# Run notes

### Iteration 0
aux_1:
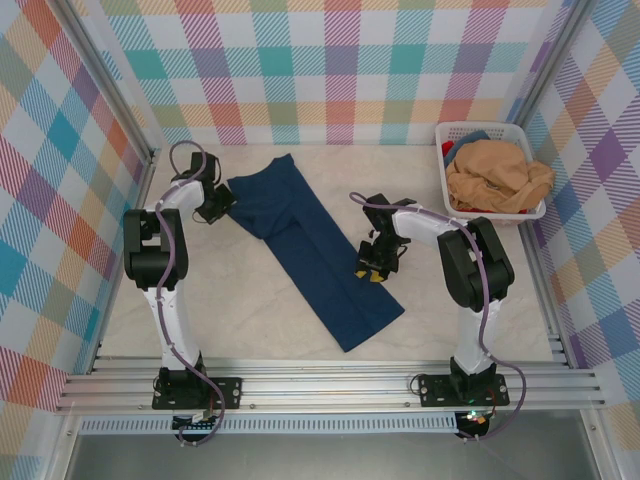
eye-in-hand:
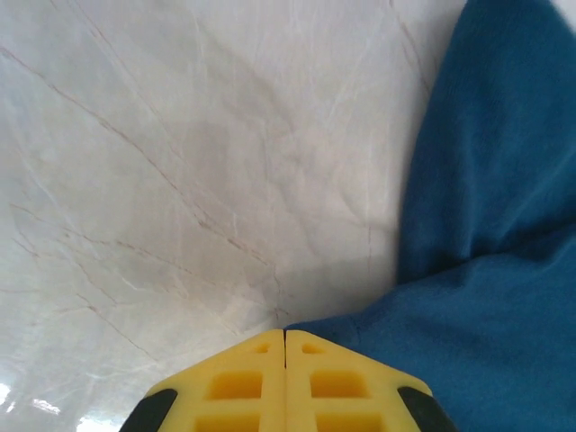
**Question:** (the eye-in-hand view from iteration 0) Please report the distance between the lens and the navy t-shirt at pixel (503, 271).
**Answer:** 12.0 cm.


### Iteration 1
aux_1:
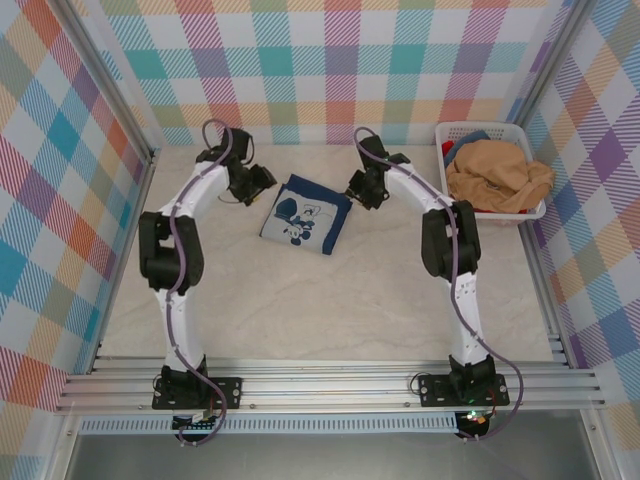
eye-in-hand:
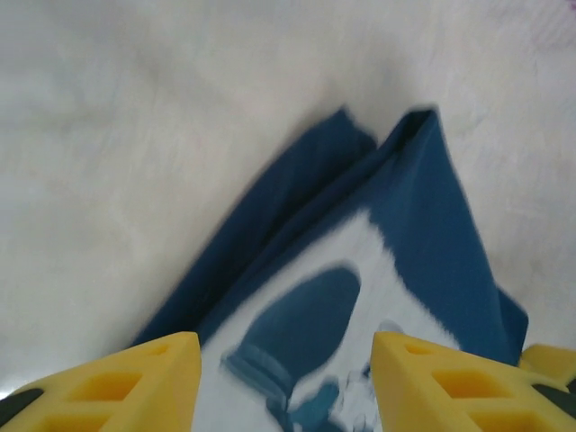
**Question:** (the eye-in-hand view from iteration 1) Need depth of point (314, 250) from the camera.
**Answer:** 17.7 cm.

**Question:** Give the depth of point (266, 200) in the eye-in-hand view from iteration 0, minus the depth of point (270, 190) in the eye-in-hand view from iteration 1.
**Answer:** -8.0 cm.

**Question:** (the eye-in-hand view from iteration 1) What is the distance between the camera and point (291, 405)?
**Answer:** 19.6 cm.

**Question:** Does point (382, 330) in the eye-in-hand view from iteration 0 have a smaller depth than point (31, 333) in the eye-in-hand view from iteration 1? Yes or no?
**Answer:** Yes.

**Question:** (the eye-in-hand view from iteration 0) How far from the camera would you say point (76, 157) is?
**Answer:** 9.0 cm.

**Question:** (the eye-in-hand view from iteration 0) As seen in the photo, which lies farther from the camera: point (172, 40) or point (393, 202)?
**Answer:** Point (393, 202).

